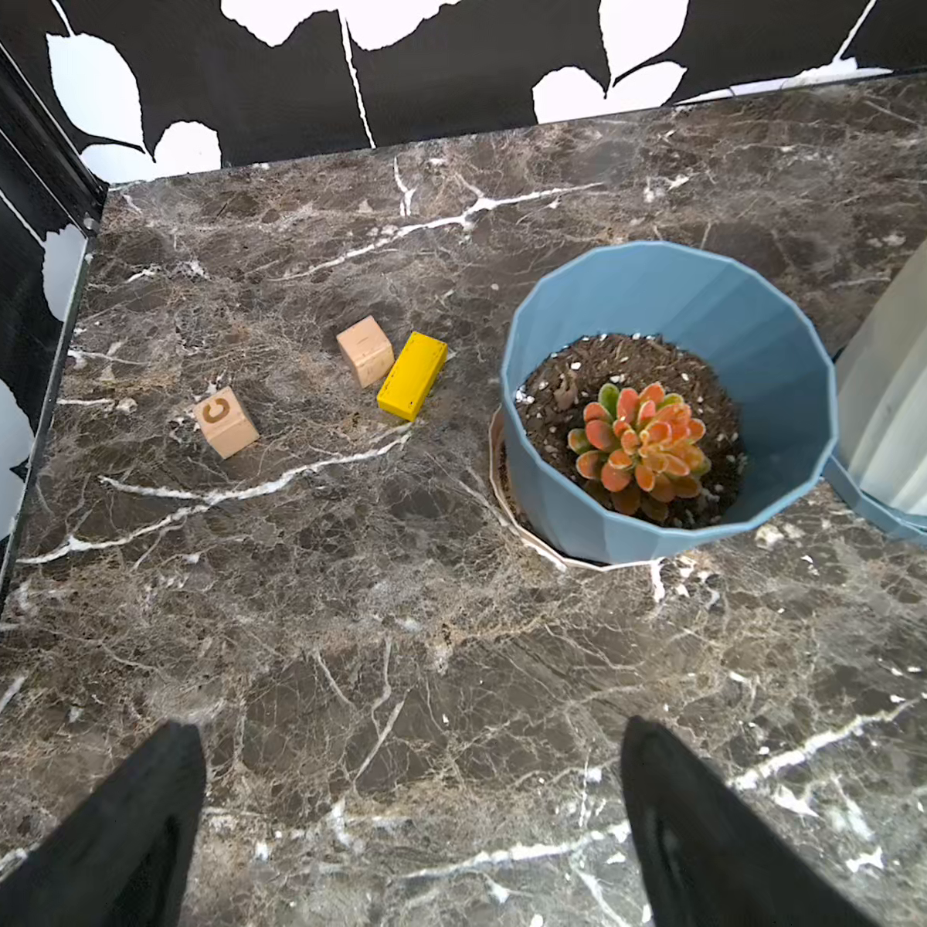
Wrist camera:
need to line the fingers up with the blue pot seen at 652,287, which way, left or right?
Right.
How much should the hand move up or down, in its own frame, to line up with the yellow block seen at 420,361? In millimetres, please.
It's 27 mm down.
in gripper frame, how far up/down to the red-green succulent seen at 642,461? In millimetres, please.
Move 26 mm down.
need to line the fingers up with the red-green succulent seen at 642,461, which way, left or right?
Right.
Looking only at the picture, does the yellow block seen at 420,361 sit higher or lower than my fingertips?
In the picture, the yellow block seen at 420,361 appears higher than the fingertips.
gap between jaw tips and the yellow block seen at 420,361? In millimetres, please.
The yellow block seen at 420,361 is 296 mm away.
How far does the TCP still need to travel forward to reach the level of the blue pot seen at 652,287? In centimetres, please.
That'd be 21 cm.
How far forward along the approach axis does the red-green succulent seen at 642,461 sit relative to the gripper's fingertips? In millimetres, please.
151 mm or so.
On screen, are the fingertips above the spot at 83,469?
No.
